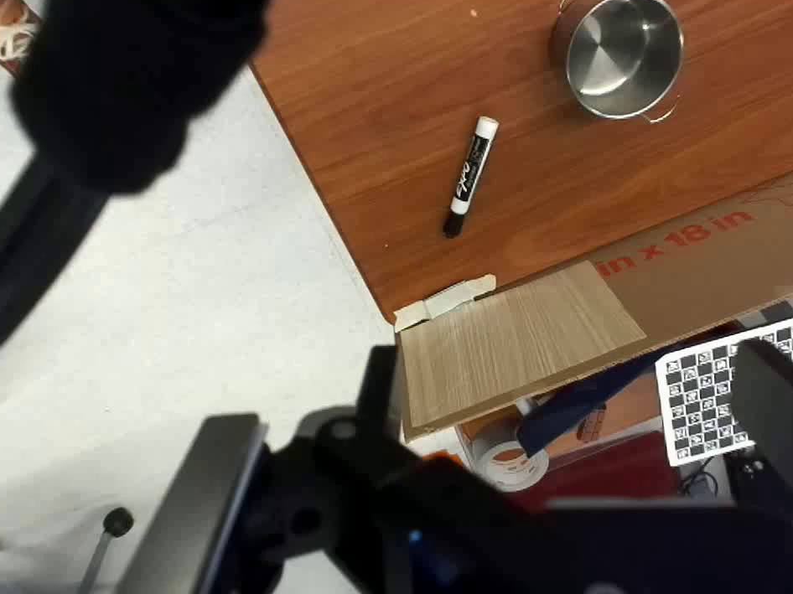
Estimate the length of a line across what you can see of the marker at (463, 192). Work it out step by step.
Actual size ≈ 12.3 cm
Opposite edges: (449, 237), (489, 118)
Size in pixels = √((489 - 449)² + (237 - 118)²) = 126 px
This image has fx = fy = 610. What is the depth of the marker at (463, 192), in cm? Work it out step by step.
Distance = focal length · actual size / size in pixels = 610 · 12.3 / 126 = 59.5 cm
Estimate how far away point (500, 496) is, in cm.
9.1
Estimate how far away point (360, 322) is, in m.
1.586
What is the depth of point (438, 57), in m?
0.534
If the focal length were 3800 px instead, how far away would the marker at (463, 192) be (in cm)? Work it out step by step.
Distance = focal length · actual size / size in pixels = 3800 · 12.3 / 126 = 371.0 cm
